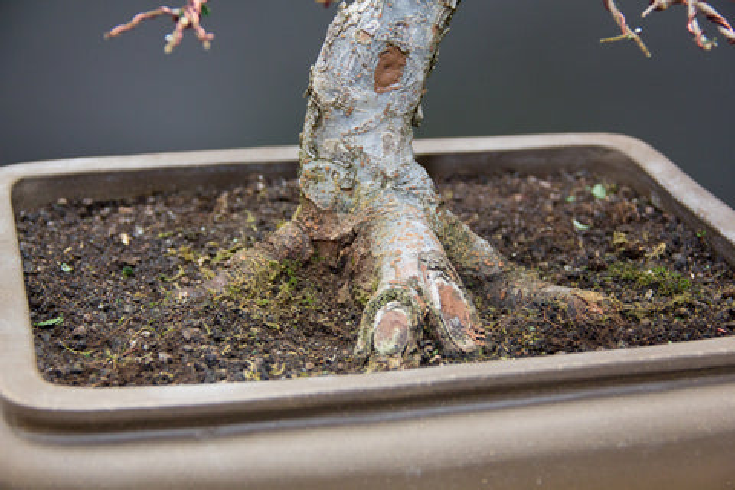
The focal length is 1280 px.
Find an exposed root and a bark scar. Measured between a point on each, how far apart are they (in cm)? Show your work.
Exposed root: pixel (512, 276), depth ~ 55.6 cm
Bark scar: pixel (389, 69), depth ~ 53.9 cm
Difference across the image ~ 10.2 cm
Depth difference = 55.6 - 53.9 = 1.7 cm
Distance = sqrt(difference across the image**2 + depth difference**2) = sqrt(10.2**2 + 1.7**2) = 10.3 cm
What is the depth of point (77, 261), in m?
0.574
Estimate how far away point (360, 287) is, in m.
0.538
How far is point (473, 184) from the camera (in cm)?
66.8
